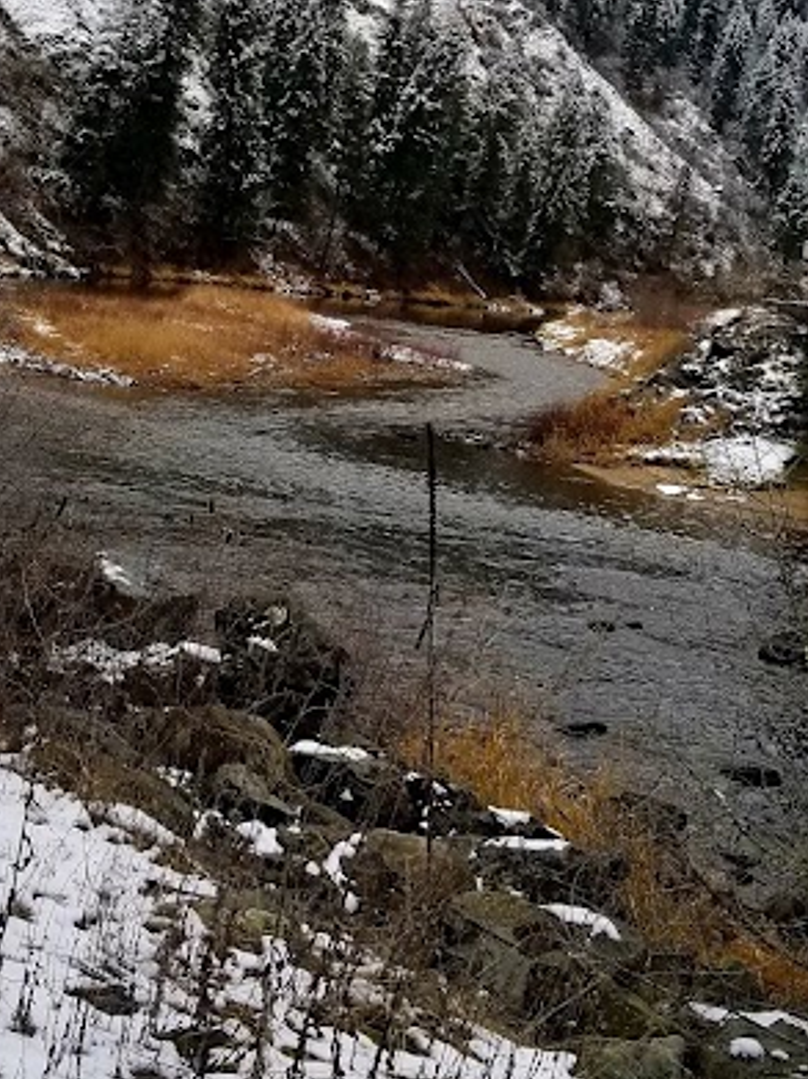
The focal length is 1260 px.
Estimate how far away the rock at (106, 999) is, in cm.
502.5
